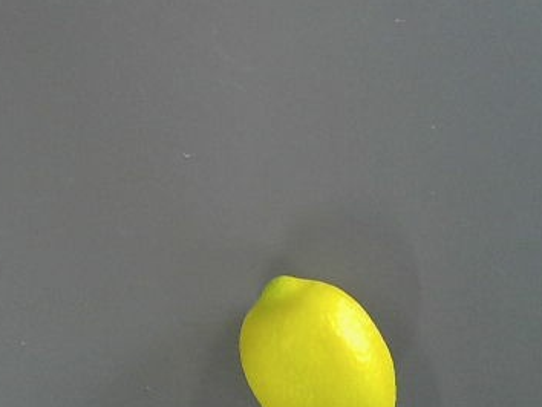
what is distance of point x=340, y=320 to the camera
0.324 meters

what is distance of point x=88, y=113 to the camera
0.338 meters

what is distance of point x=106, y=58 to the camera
0.336 meters

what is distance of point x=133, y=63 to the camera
0.339 meters

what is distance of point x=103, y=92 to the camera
0.338 meters

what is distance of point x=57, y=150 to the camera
0.338 meters

